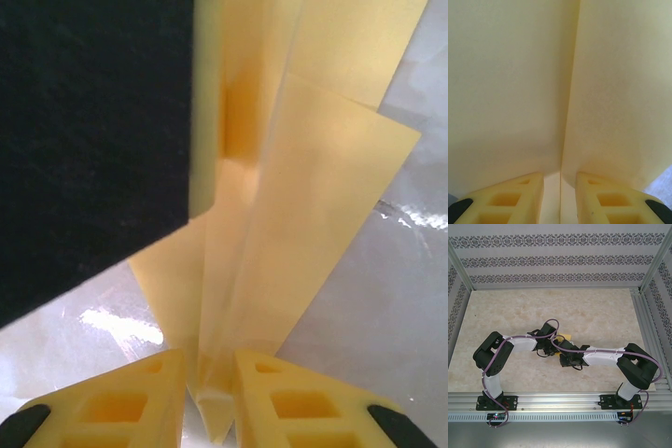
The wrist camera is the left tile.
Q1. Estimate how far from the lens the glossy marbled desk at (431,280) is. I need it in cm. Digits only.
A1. 9

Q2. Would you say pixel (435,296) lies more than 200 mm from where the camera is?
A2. no

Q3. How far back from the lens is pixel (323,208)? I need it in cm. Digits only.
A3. 9

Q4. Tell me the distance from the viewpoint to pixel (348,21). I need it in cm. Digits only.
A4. 8

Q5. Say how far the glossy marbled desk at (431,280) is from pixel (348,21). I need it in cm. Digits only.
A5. 6

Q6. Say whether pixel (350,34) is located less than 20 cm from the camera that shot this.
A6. yes

